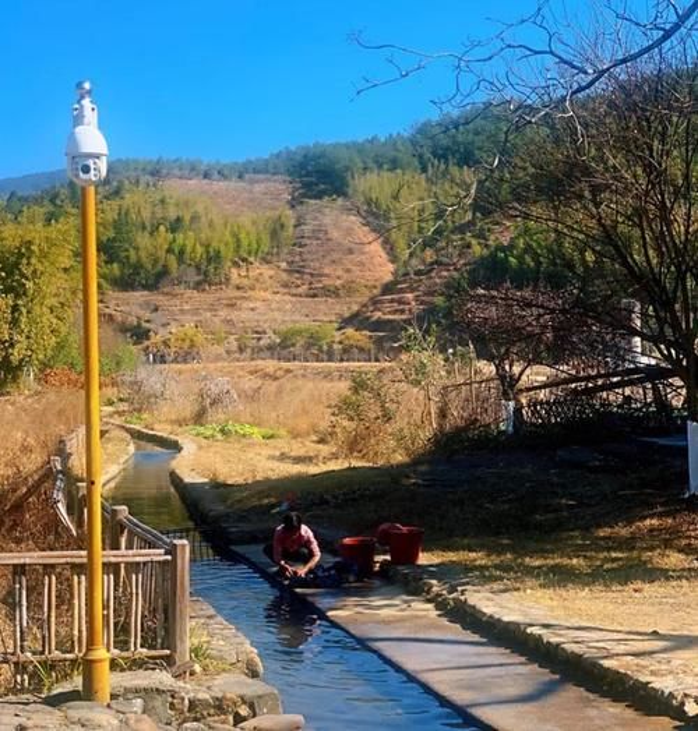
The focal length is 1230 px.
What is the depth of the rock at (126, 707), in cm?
755.9
